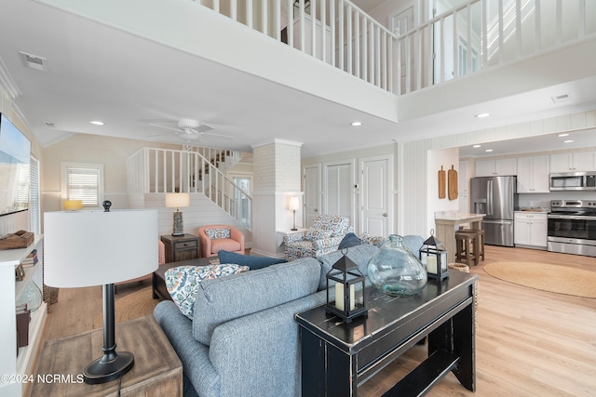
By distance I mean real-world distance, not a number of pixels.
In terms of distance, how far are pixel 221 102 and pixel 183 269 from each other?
2.12 meters

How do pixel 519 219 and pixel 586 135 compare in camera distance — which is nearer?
pixel 586 135

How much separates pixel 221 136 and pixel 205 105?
58.2 inches

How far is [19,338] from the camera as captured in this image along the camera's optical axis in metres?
1.92

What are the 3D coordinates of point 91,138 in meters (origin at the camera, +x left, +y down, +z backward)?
(5.13, -1.48, -6.57)

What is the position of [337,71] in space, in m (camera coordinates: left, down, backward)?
(-0.44, -1.43, -2.96)

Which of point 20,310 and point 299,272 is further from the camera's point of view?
point 20,310

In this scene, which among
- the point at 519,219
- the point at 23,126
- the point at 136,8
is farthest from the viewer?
the point at 519,219

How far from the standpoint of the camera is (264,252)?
5.46m

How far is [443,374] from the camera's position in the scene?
67.3 inches

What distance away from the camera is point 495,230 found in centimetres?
642

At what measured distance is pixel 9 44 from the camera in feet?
6.06

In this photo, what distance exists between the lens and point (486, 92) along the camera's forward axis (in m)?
2.92

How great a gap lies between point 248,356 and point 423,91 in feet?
11.8

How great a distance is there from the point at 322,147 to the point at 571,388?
16.0ft

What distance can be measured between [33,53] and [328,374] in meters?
2.92

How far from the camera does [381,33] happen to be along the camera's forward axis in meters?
4.24

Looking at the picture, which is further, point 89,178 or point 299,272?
point 89,178

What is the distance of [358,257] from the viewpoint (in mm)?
1867

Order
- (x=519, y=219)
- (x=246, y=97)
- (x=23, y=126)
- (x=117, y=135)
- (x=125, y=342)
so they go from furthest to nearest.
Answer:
1. (x=519, y=219)
2. (x=117, y=135)
3. (x=23, y=126)
4. (x=246, y=97)
5. (x=125, y=342)

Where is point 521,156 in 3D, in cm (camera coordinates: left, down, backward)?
(-535, -100, -633)

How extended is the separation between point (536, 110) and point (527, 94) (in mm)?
793

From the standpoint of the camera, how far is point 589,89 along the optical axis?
263cm
